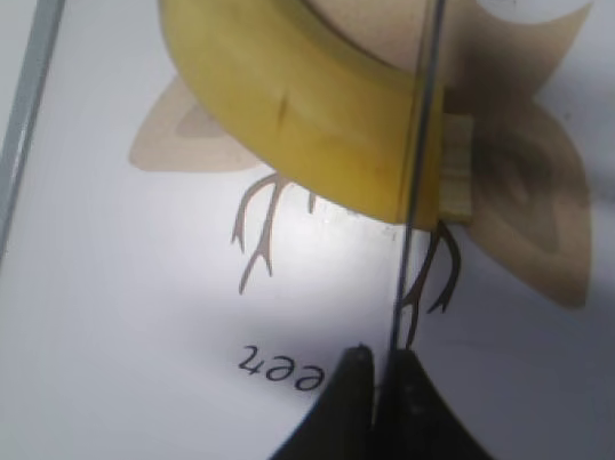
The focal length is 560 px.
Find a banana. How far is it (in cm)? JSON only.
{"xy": [309, 111], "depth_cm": 12.7}
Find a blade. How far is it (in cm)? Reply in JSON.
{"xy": [413, 214], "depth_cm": 13.9}
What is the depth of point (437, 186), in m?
0.14
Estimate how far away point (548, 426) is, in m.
0.16
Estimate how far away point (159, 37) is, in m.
0.15
